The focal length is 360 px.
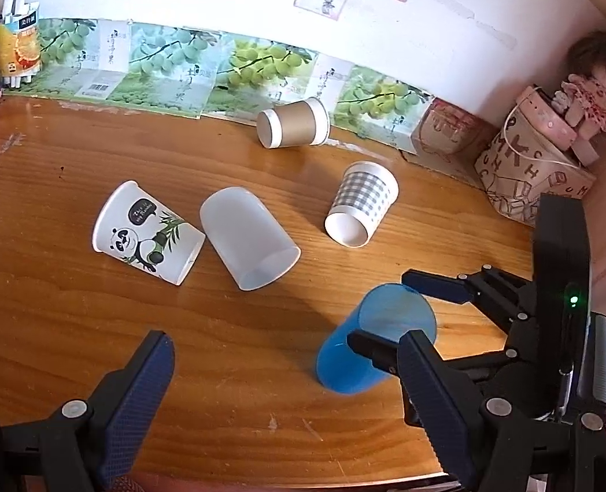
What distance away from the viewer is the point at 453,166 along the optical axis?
23.92 inches

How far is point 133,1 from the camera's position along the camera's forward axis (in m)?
0.393

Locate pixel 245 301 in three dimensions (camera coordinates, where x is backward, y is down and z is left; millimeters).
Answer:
(-319, 51, 52)

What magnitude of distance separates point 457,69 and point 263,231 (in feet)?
1.472

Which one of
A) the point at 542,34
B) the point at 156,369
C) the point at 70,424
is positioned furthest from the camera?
the point at 542,34

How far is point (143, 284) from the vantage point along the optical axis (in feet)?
0.966

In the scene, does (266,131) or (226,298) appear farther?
(266,131)

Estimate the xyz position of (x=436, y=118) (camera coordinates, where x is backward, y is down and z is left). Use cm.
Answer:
(-57.7, -22.6, -24.1)

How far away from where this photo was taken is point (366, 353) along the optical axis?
0.682ft

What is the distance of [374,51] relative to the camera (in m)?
0.485

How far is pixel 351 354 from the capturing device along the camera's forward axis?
0.240 metres

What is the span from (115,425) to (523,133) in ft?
2.120

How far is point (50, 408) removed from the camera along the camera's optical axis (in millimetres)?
201

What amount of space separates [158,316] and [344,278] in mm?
190

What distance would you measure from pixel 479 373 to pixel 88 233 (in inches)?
13.61

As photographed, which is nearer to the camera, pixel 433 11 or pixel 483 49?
pixel 433 11

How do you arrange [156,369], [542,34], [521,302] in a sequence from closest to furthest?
[156,369] → [521,302] → [542,34]

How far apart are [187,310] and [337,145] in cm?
34.4

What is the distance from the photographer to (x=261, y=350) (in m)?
0.296

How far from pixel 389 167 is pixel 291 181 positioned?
0.180m

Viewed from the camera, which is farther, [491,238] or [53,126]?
[491,238]

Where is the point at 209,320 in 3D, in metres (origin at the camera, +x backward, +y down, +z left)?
(-0.296, 0.065, 0.081)

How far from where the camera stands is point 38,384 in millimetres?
208
